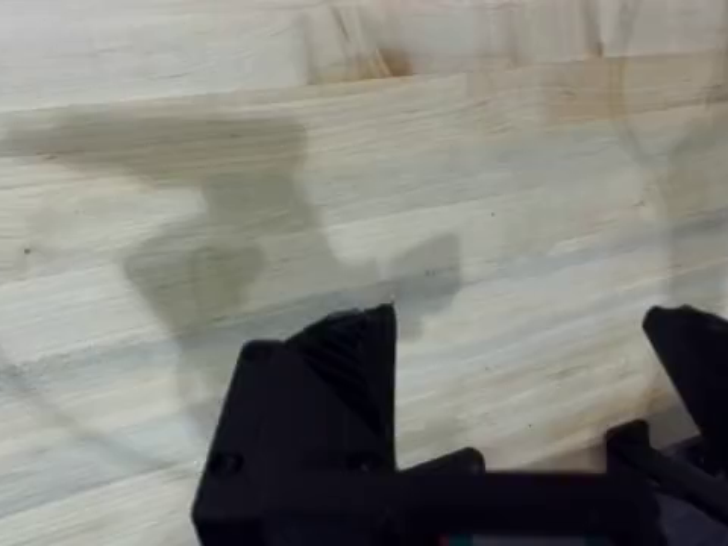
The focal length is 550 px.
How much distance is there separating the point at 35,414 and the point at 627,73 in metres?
0.484

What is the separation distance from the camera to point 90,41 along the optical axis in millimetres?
319

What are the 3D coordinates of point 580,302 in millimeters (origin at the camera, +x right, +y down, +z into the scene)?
(182, 25, 454)

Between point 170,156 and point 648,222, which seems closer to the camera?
point 170,156

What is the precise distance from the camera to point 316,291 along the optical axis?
0.382 meters

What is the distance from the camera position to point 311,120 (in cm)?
36.3

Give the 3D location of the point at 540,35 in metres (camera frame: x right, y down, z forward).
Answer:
(0.132, -0.176, 0.406)

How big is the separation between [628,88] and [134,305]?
40.4cm

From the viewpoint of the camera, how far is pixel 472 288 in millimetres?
419

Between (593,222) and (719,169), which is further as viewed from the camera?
(719,169)

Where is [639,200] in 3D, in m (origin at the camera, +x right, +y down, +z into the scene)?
(0.234, -0.061, 0.457)

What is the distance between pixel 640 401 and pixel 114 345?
1.438ft

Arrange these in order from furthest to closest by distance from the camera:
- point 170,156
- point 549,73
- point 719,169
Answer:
1. point 719,169
2. point 549,73
3. point 170,156

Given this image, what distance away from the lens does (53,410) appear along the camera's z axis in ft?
1.124

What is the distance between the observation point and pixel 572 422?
0.471m

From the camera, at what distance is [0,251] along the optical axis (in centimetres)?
32.2

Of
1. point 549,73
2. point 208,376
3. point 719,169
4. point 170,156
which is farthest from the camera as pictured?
point 719,169

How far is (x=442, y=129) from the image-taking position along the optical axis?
0.391m

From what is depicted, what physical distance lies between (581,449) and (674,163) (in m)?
0.263

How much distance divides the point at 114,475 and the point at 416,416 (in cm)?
20.9

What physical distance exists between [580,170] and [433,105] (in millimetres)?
138

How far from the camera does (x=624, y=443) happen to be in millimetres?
476

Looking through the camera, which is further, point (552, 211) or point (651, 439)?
point (651, 439)
